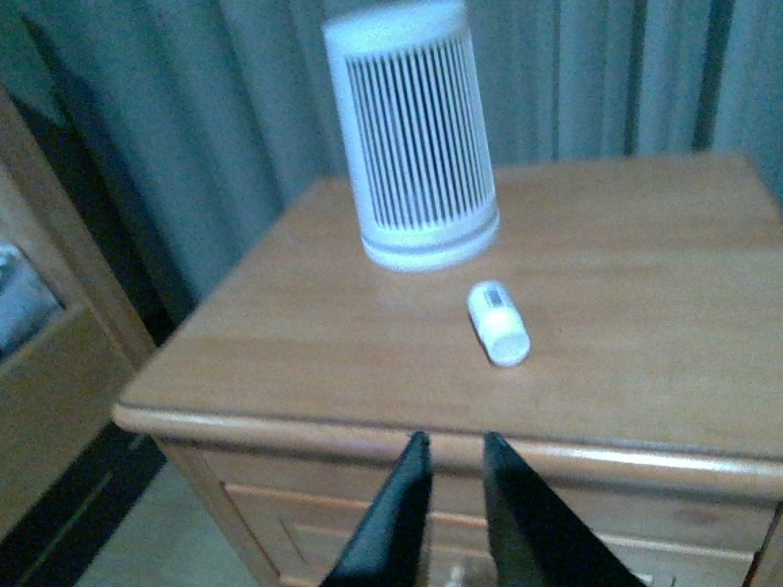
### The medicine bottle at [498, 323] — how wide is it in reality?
The medicine bottle at [498, 323] is approximately 32 mm in width.

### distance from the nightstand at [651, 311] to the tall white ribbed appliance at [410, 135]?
The distance separating the nightstand at [651, 311] and the tall white ribbed appliance at [410, 135] is roughly 232 mm.

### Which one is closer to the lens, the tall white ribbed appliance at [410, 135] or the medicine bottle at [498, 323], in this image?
Comparing the tall white ribbed appliance at [410, 135] and the medicine bottle at [498, 323], the smaller distance from the camera belongs to the medicine bottle.

